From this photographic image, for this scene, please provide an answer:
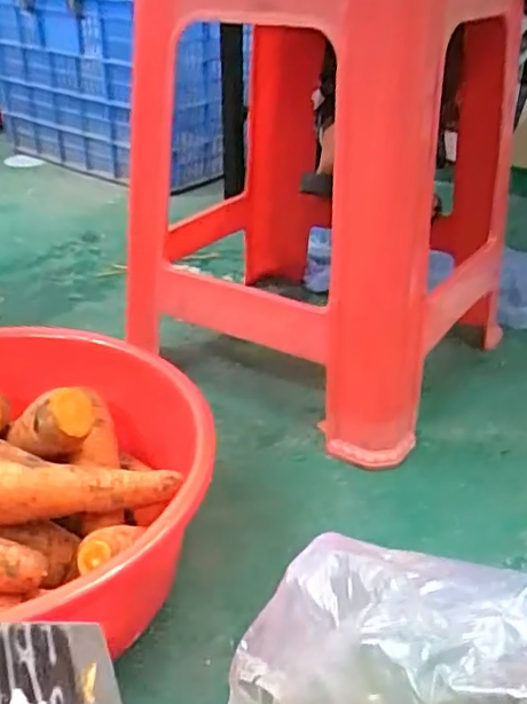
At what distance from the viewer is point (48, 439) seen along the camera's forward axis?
0.533 m

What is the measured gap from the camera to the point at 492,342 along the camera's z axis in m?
0.952

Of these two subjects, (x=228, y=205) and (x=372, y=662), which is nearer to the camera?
(x=372, y=662)

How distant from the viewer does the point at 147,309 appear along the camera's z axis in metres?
0.827

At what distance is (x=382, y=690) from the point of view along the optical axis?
0.868 feet

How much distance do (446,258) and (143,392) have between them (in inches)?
19.51

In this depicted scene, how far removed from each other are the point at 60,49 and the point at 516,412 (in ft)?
3.972

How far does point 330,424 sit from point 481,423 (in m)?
0.189

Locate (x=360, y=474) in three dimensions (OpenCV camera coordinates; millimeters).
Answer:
(97, 124, 706)

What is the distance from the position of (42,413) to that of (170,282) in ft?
0.943

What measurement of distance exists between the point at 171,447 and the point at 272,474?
142 mm

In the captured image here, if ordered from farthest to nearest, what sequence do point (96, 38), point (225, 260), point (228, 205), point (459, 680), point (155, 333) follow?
point (96, 38)
point (225, 260)
point (228, 205)
point (155, 333)
point (459, 680)

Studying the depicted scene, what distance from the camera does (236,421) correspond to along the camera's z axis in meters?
0.784

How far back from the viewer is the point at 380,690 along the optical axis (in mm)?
265

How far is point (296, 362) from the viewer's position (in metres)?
0.854

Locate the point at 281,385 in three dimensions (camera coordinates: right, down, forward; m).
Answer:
(0.021, 0.041, 0.841)

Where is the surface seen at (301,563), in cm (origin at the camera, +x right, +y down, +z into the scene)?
(1.9, 10.5, 34.1)

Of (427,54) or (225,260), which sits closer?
(427,54)

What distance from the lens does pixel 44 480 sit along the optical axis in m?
0.475

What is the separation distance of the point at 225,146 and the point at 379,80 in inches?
38.04

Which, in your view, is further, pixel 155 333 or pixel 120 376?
pixel 155 333

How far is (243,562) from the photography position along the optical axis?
603mm

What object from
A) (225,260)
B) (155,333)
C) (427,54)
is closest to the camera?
(427,54)
